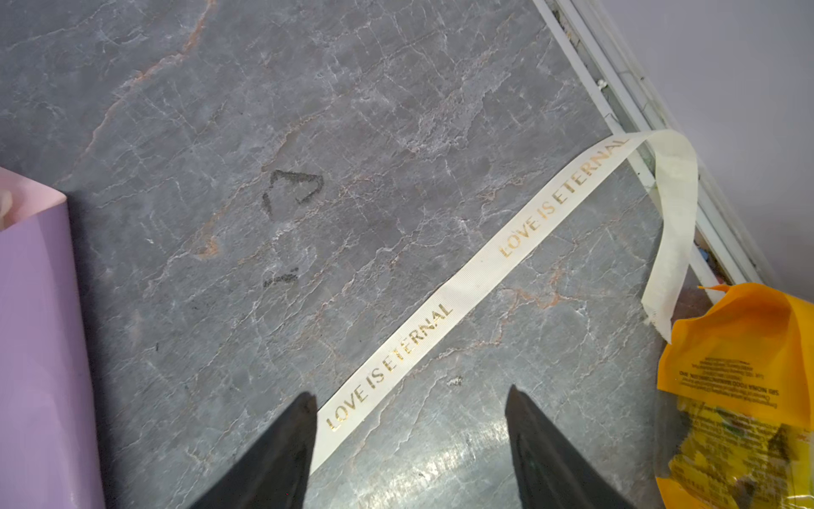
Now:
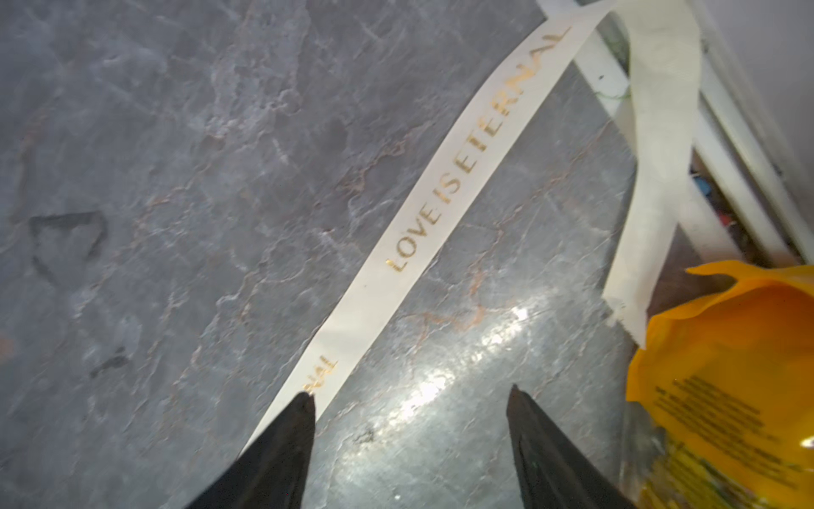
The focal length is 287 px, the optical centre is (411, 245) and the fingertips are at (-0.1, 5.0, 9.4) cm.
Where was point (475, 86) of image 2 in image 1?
[570, 158]
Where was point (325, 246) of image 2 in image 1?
[460, 229]
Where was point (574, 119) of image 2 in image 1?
[626, 189]
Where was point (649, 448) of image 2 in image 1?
[677, 426]
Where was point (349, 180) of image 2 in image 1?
[485, 192]
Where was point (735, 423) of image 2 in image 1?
[736, 374]
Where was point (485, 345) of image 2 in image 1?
[557, 323]
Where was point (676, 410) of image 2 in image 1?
[695, 383]
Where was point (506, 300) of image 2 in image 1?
[575, 292]
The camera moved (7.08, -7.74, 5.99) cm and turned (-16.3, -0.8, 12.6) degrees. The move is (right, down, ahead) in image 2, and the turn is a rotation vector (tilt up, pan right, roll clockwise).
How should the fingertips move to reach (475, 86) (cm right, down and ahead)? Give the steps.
In image 1: (570, 158)
Lens distortion: small
Corrected for the turn = (570, 158) rotated by (16.3, 0.8, -12.6) degrees = (565, 15)
Disparity in x = 565 - 475 = 90 px
Pixels from centre = 565 - 411 = 154 px
Depth = (focal length × move right - pixels from centre × move ahead) / disparity = (287 × 7.08 - 154 × 5.99) / 90 = (2031.96 - 922.46) / 90 = 1109.5 / 90 = 12.3 cm
Right of the camera ≈ 2.8 cm
Down from the camera ≈ -6.4 cm
Offset = (right, down, depth) - fingertips = (2.8, -6.4, 12.3) - (-0.1, 5.0, 9.4) = (2.9, -11.4, 2.9) cm
If I closed now, would that point be between the fingertips? no
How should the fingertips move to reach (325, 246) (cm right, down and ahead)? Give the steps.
In image 1: (460, 229)
Lens distortion: small
Corrected for the turn = (460, 229) rotated by (16.3, 0.8, -12.6) degrees = (453, 132)
Disparity in x = 453 - 325 = 128 px
Pixels from centre = 453 - 411 = 42 px
Depth = (focal length × move right - pixels from centre × move ahead) / disparity = (287 × 7.08 - 42 × 5.99) / 128 = (2031.96 - 251.58) / 128 = 1780.38 / 128 = 13.9 cm
Right of the camera = (x - centre x) × depth / focal length = (325 - 411) × 13.9 / 287 = -4.2 cm
Down from the camera = (y - centre y) × depth / focal length = (246 - 245) × 13.9 / 287 = 0.0 cm
Offset = (right, down, depth) - fingertips = (-4.2, 0.0, 13.9) - (-0.1, 5.0, 9.4) = (-4.1, -5.0, 4.5) cm
If I closed now, would that point be between the fingertips? no
